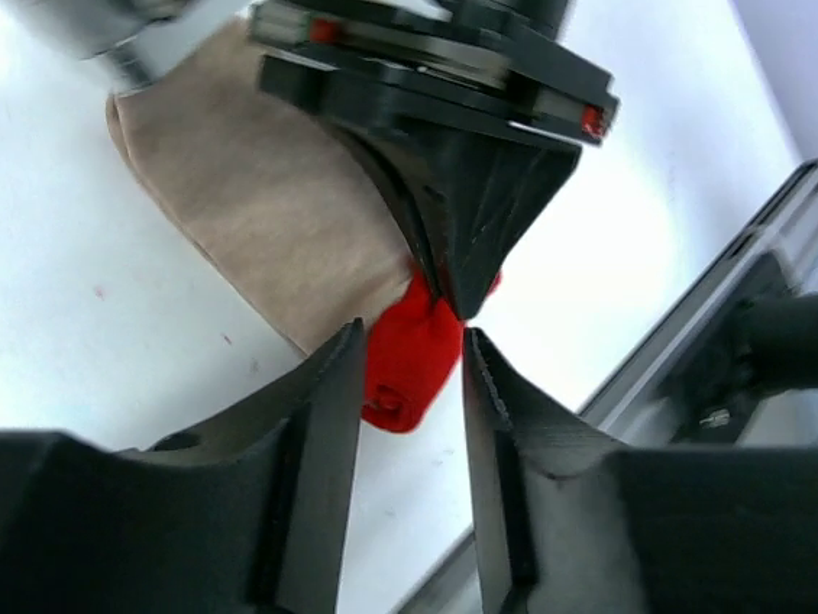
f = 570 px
In top-left-origin pixel coordinates, would checking whether the y of the beige sock at (268, 194) exceeds the y of the red-toed sock at (416, 339) return true?
Answer: no
In a horizontally flipped copy of this photo, is the red-toed sock at (416, 339) to the right or left of the beige sock at (268, 194)?
Answer: left
Making a two-panel strip of the red-toed sock at (416, 339) and the beige sock at (268, 194) arranged as they are in the photo, which panel goes on the left, the beige sock at (268, 194) or the red-toed sock at (416, 339)?
Answer: the beige sock
Viewing this photo on a small screen that starts at the top and scrolls down, which of the beige sock at (268, 194) or the red-toed sock at (416, 339) comes into view first?
Answer: the beige sock
